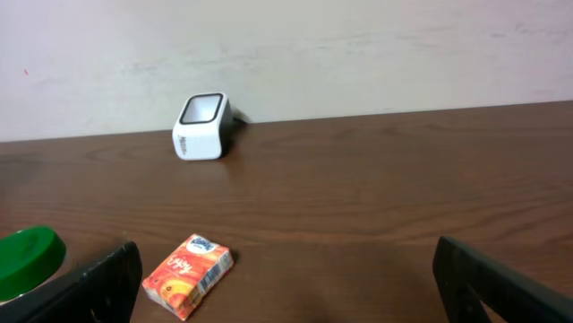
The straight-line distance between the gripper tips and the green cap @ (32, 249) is 278 mm.
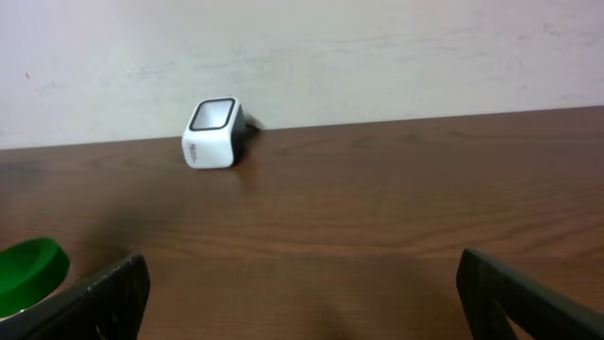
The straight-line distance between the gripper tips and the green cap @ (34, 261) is 279 mm.
